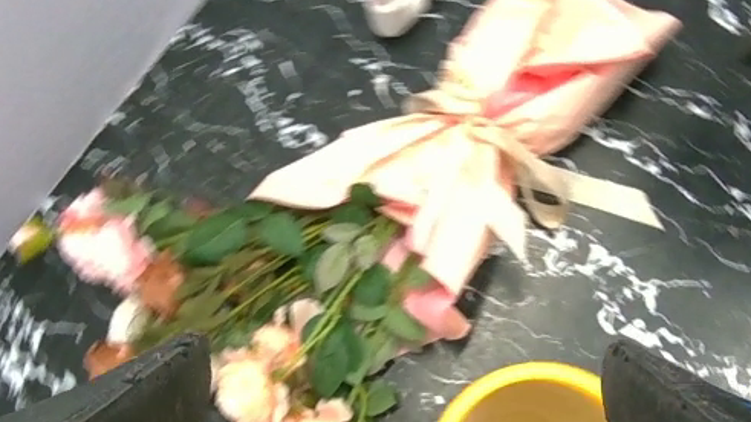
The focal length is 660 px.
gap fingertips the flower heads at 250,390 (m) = 0.335
